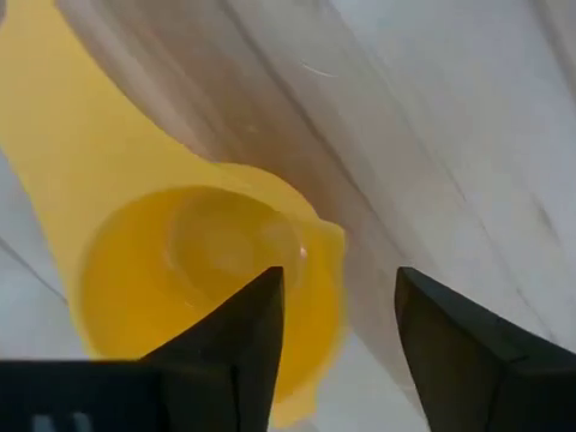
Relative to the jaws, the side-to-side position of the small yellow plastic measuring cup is 5.9 centimeters to the left.
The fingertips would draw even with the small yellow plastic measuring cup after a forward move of 3.2 centimeters.
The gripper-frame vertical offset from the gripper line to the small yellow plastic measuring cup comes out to 0.6 centimeters up.
